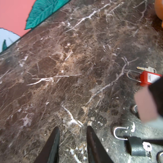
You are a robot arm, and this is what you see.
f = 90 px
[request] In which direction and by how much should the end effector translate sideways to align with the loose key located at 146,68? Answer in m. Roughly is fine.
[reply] 0.23 m right, more or less.
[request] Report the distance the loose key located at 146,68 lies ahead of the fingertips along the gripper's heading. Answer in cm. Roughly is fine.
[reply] Approximately 20 cm.
